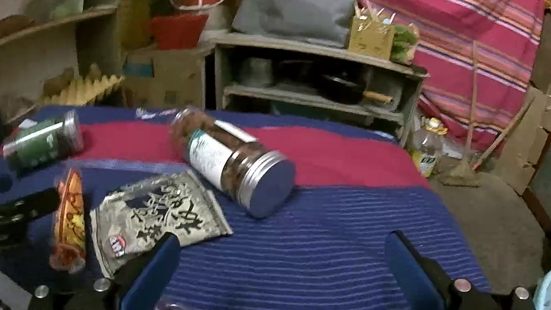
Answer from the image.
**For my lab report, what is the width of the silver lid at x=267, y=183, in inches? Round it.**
2 inches

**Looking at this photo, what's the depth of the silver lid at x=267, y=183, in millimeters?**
195 millimeters

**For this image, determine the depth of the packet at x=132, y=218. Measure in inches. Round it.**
7 inches

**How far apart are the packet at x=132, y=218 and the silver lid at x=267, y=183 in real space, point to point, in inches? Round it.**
5 inches

